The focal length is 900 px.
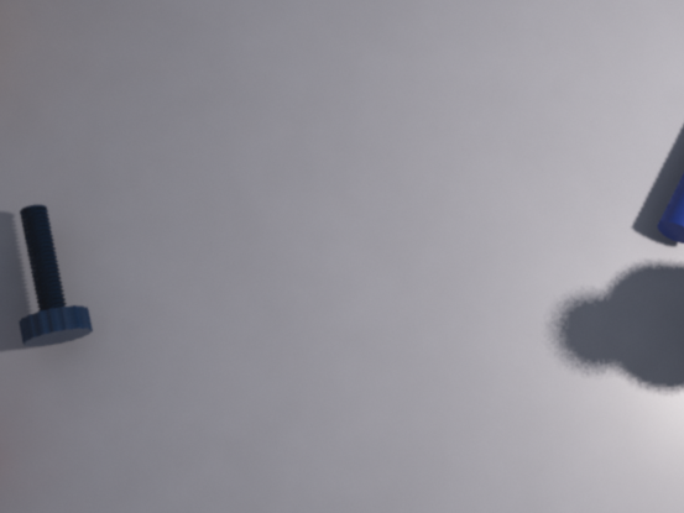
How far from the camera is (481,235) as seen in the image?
559 mm

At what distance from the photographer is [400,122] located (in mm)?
572

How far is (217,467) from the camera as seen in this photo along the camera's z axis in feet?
1.686

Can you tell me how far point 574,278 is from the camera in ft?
1.831

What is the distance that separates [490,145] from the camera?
57.4 centimetres

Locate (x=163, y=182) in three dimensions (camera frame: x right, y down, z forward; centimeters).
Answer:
(-10.9, -4.5, 55.0)

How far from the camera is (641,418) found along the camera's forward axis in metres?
0.541

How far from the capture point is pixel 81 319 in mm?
499

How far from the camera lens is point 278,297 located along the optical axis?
0.540 m

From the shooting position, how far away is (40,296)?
504mm

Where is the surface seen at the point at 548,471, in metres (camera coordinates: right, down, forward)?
(0.121, 0.126, 0.529)
